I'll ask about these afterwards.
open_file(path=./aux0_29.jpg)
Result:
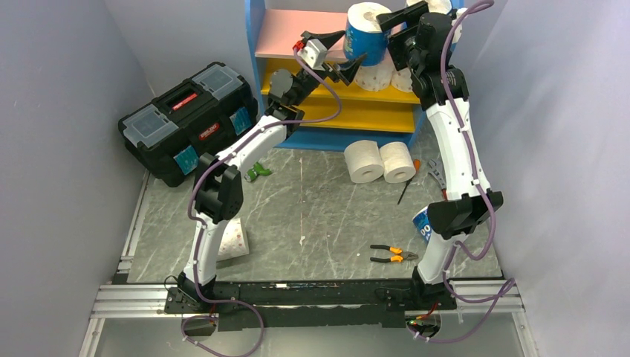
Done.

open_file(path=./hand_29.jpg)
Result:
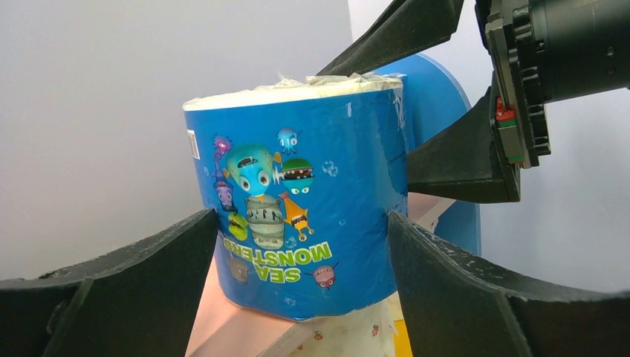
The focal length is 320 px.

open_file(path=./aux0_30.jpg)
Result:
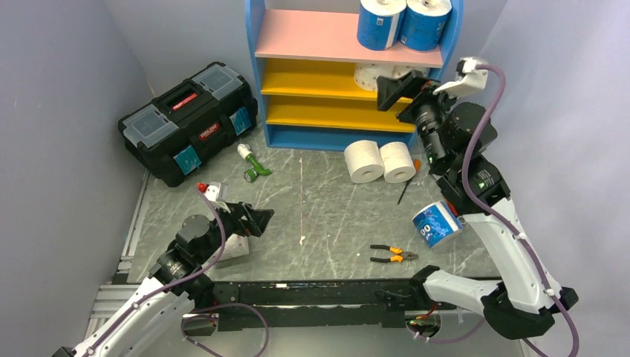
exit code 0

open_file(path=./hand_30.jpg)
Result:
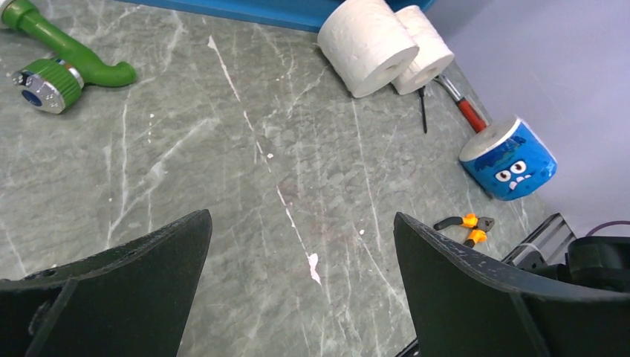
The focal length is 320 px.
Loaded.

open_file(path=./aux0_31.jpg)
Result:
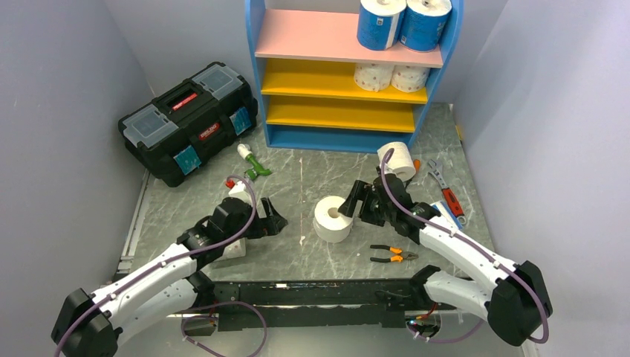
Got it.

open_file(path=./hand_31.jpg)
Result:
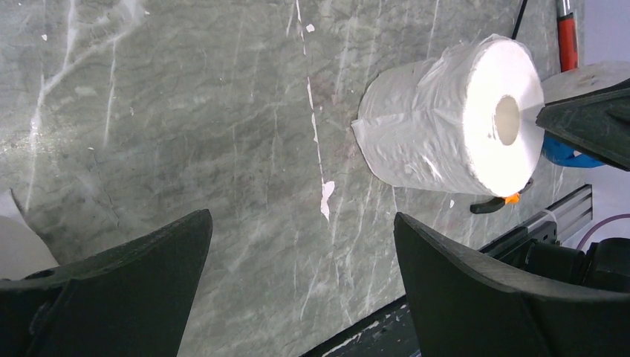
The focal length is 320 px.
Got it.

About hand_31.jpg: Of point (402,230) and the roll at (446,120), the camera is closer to point (402,230).
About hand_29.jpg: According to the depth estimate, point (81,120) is twelve inches from the camera.
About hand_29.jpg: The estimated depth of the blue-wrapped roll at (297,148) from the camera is five inches.
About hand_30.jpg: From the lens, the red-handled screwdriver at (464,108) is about twenty-six inches away.
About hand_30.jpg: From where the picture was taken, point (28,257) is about nine inches away.
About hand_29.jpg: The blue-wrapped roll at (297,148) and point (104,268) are three inches apart.
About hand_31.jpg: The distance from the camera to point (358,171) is eleven inches.
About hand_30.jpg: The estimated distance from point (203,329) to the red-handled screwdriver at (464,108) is twenty-five inches.
